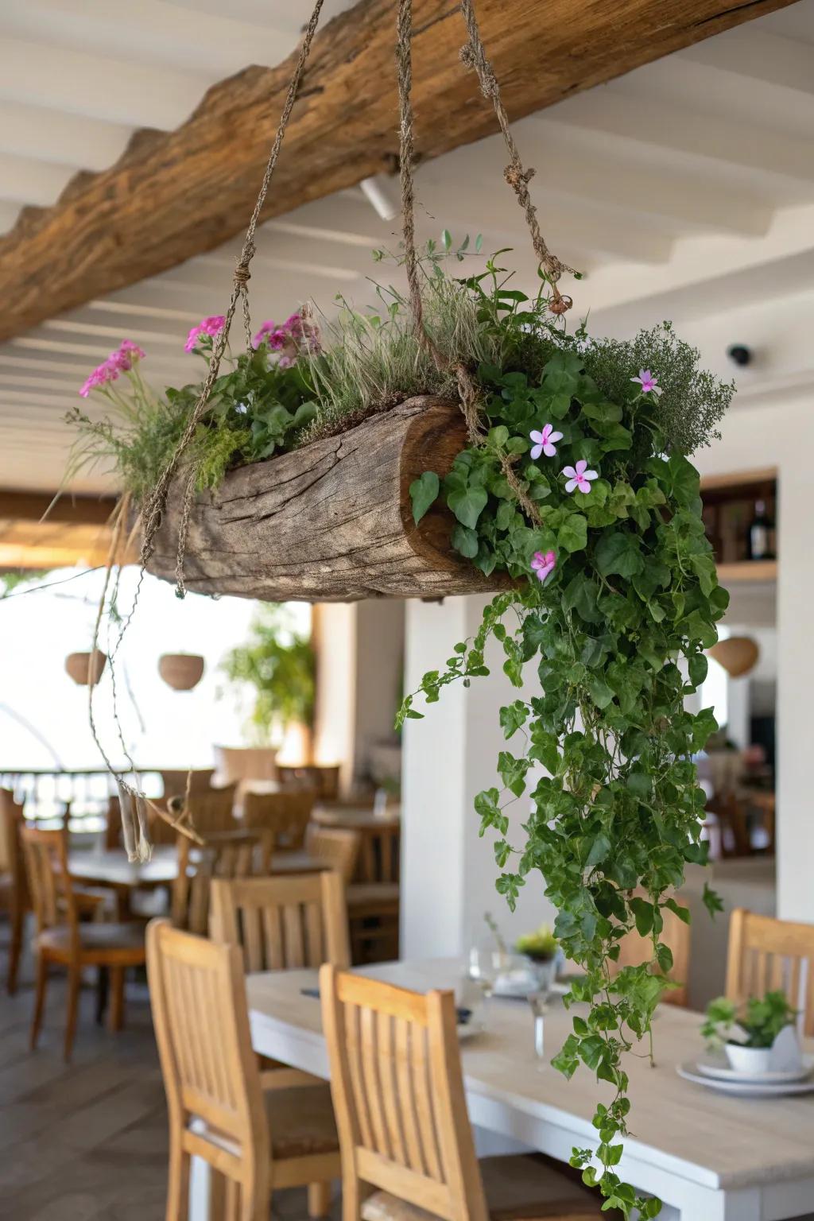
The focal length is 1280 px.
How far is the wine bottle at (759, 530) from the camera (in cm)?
563.7
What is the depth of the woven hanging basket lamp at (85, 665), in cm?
449.6
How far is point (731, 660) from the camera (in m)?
5.984
